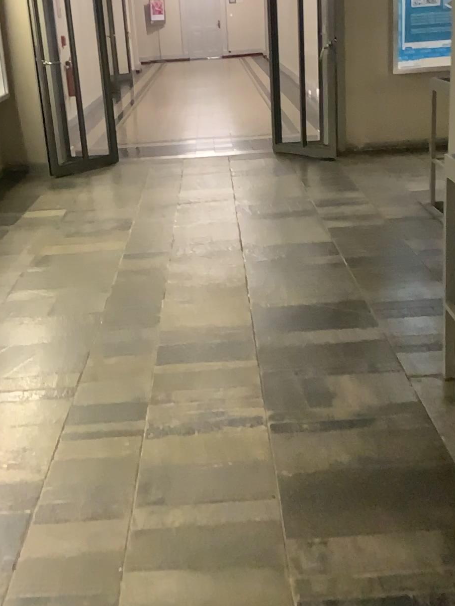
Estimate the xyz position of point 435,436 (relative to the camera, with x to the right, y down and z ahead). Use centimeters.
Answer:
(71, 46, 281)

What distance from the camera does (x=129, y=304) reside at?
412 cm

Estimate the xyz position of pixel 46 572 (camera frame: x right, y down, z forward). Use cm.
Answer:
(-50, 74, 226)

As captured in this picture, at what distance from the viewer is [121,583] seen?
2200 mm

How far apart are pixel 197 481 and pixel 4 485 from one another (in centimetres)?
63

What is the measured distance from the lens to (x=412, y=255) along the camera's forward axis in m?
4.63

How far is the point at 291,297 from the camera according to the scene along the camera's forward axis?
13.5 feet

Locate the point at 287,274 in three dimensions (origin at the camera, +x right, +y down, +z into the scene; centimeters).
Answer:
(33, -16, 442)

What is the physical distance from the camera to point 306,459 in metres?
2.71

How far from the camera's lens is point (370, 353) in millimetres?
3464

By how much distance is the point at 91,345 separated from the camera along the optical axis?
3669 millimetres

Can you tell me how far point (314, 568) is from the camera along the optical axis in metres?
2.21

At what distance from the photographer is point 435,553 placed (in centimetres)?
225
